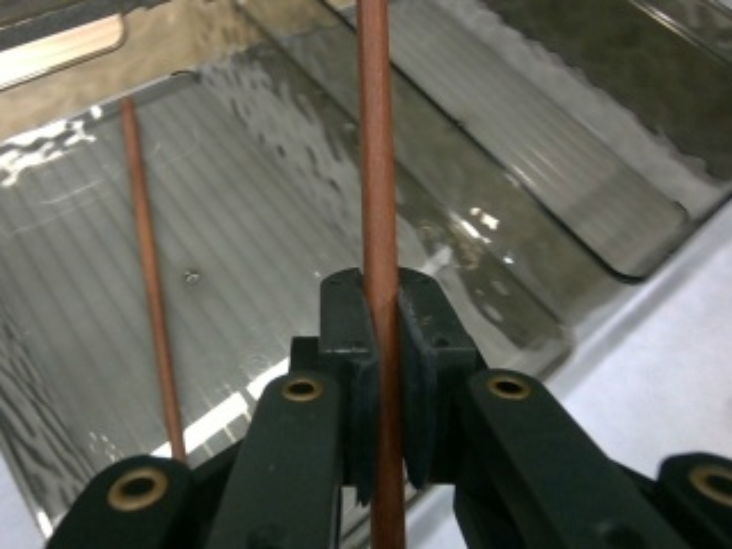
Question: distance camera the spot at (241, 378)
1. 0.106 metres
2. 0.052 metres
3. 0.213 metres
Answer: 3.

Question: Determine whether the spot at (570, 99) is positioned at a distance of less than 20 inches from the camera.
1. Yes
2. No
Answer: 1.

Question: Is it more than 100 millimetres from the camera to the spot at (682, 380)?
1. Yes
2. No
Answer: 1.

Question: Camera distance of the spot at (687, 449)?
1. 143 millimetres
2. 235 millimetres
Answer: 2.

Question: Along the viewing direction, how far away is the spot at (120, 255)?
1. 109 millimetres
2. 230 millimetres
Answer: 2.

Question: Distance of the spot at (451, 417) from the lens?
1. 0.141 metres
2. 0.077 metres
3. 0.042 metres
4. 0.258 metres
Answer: 2.

